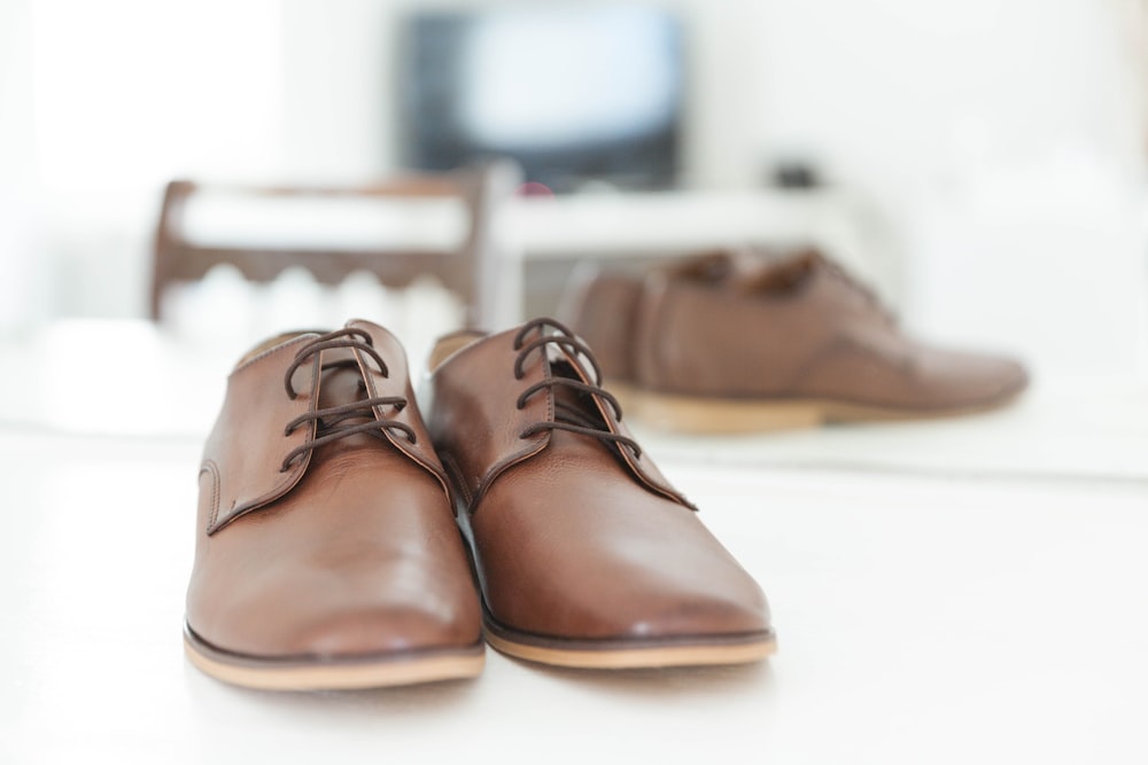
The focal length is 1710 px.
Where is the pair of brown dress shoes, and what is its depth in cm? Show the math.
Location: (404, 502)
Endpoints: (202, 493), (753, 580)
Size in pixels = √((753 − 202)² + (580 − 493)²) = 558 px
Physical size ≈ 20.0 cm
Distance = focal length × physical size ÷ size in pixels = 1710 × 20.0 ÷ 558 = 61.3 cm
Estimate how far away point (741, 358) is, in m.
0.890
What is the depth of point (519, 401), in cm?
66.0
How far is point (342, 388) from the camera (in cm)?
66.4
